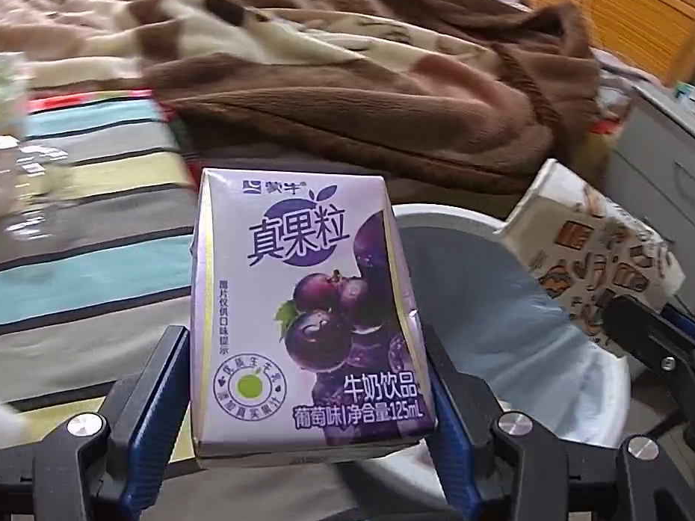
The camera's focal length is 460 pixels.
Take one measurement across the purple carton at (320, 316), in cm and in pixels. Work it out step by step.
Real size: about 5.0 cm
Edges: (191, 316), (417, 316)
Size in pixels = 417 - 191 = 226 px
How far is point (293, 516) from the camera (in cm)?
17.6
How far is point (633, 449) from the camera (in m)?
0.061
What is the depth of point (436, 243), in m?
0.365
